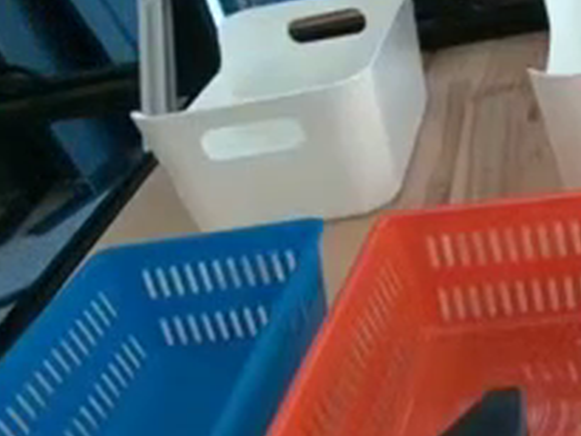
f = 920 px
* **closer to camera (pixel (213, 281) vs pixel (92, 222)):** pixel (213, 281)
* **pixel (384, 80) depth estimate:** 53 cm
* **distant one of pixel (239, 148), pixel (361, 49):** pixel (361, 49)
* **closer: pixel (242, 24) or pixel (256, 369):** pixel (256, 369)
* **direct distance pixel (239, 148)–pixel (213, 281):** 11 cm
